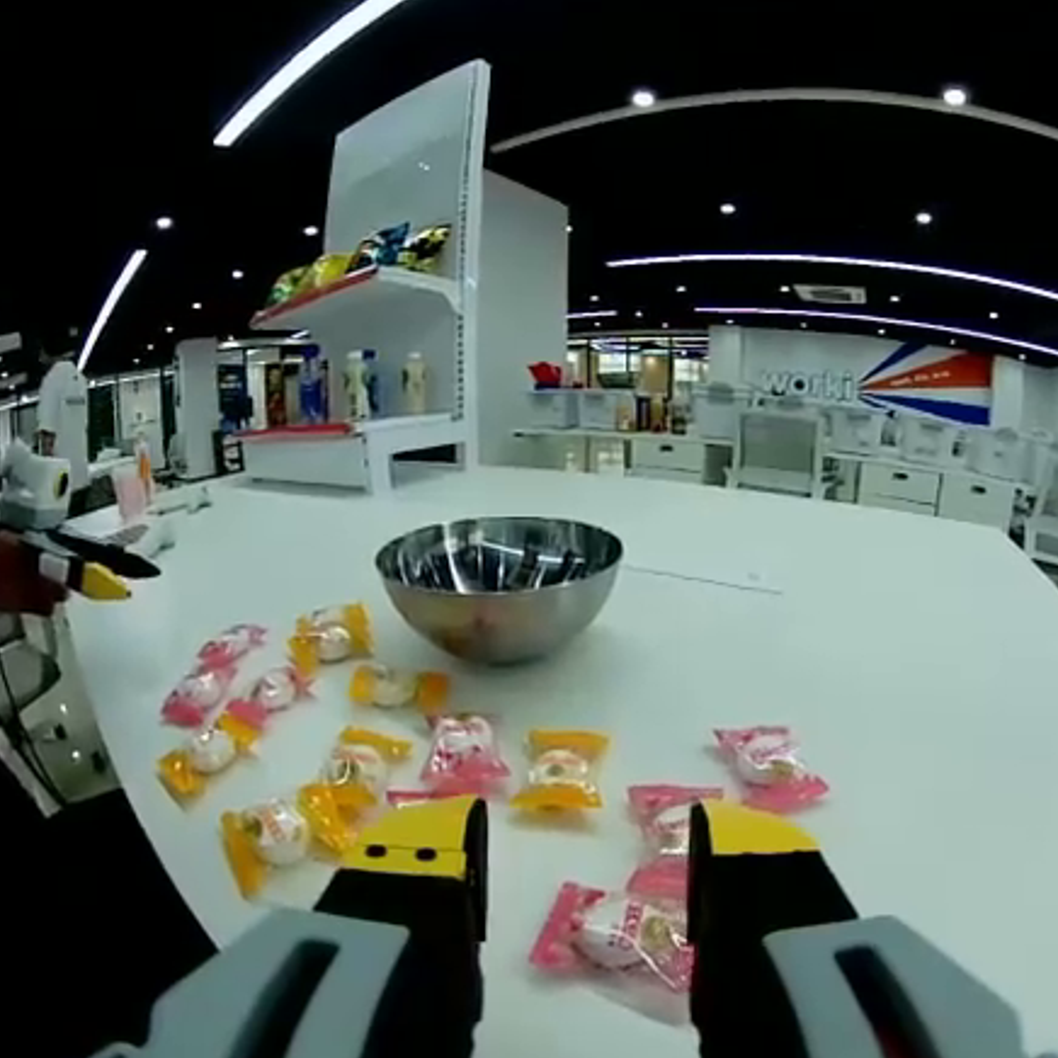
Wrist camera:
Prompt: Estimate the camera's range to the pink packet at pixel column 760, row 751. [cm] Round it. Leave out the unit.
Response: 27

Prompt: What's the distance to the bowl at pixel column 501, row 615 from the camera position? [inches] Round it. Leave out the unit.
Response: 13

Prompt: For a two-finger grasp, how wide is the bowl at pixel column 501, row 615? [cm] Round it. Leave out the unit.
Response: 16

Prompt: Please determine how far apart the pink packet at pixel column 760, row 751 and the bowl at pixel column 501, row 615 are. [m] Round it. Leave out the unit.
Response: 0.18

